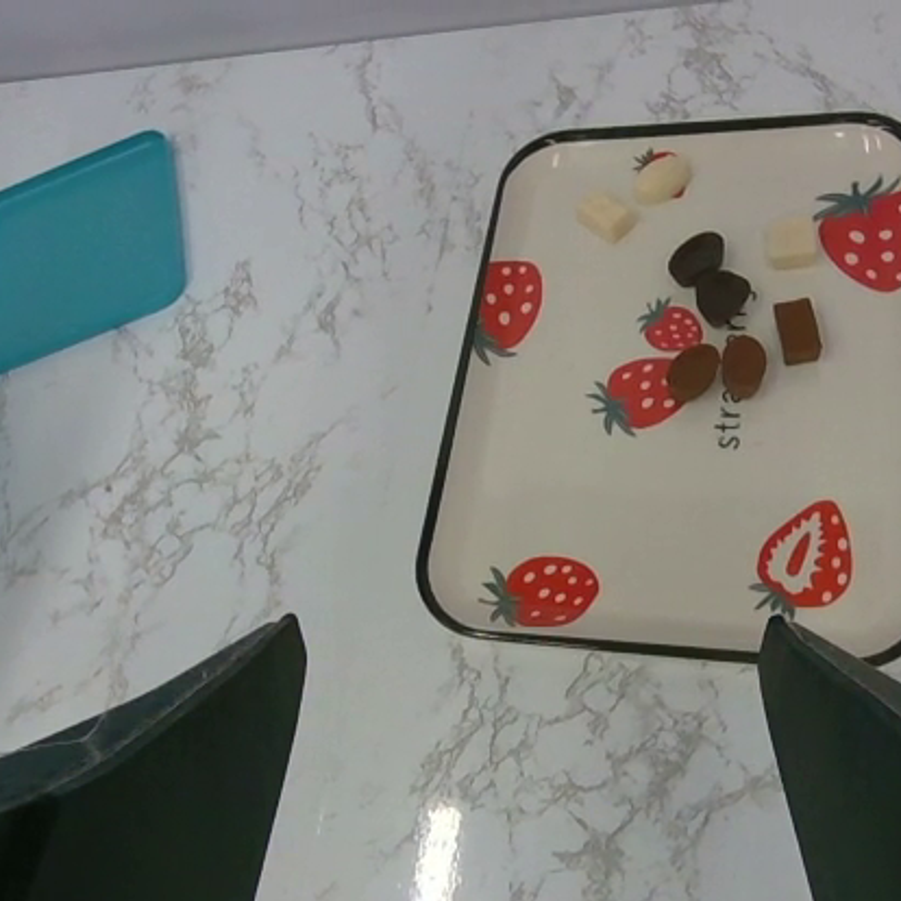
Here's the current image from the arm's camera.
fingers to the tray near (640,527) forward along the gripper's axis - 218 mm
the tray near (640,527) L/R of the gripper - Right
